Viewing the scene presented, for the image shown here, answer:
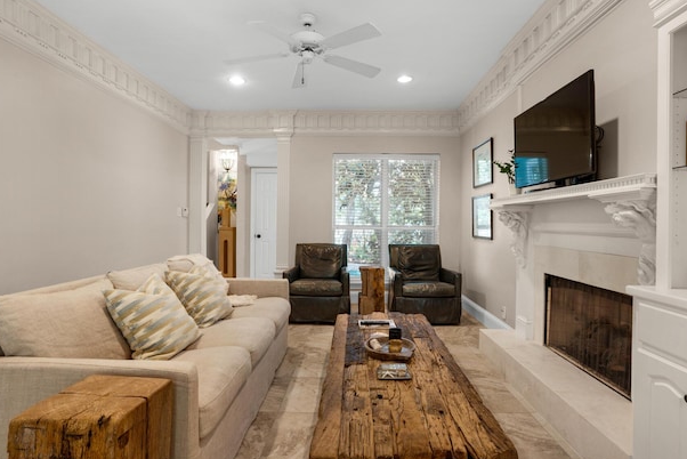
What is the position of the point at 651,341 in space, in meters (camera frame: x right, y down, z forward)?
(1.18, 0.43, 1.47)

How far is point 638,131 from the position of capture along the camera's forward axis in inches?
77.9

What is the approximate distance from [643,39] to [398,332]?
6.58 ft

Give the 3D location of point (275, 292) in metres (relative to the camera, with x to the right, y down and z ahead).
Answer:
(-0.60, 0.56, 3.46)

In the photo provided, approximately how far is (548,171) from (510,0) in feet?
4.04

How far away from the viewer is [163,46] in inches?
136

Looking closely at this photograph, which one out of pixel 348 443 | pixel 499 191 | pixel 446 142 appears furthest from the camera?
pixel 446 142

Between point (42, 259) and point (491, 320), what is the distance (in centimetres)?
411

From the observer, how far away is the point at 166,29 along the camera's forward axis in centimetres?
314

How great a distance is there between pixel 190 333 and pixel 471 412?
4.77 ft

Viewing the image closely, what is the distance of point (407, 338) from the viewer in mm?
2522

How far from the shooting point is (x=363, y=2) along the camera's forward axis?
106 inches

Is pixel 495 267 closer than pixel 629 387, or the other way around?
pixel 629 387

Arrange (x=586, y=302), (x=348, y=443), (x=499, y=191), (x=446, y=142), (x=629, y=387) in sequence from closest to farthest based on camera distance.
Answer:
1. (x=348, y=443)
2. (x=629, y=387)
3. (x=586, y=302)
4. (x=499, y=191)
5. (x=446, y=142)

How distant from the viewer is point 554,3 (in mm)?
2637

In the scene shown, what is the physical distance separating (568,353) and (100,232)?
13.1ft

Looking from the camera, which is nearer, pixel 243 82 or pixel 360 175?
pixel 243 82

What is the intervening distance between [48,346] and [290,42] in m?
2.33

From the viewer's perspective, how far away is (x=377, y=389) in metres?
1.74

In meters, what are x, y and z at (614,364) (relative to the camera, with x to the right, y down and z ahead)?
(1.53, 0.76, 2.16)

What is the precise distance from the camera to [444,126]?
17.5 ft

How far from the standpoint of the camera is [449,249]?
5.41m

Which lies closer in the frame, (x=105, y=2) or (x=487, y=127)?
(x=105, y=2)
